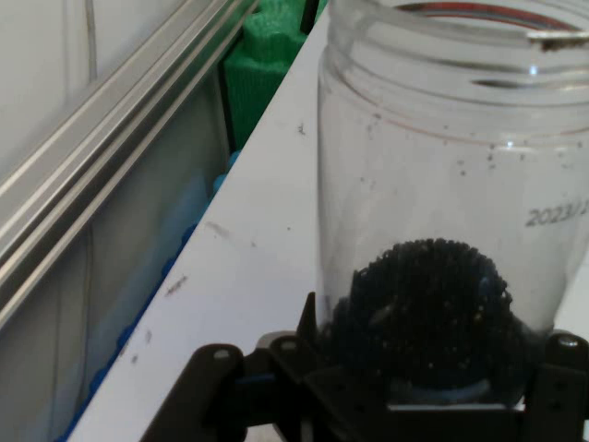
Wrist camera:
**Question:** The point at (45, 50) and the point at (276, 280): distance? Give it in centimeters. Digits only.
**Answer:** 32.2

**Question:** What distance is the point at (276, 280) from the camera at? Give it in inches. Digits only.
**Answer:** 14.4

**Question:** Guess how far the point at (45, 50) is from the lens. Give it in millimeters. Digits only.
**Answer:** 510

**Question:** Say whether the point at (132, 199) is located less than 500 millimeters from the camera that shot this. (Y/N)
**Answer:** N

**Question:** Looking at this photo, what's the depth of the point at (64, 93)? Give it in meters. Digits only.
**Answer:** 0.545

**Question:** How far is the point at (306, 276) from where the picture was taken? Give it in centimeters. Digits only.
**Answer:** 36.8

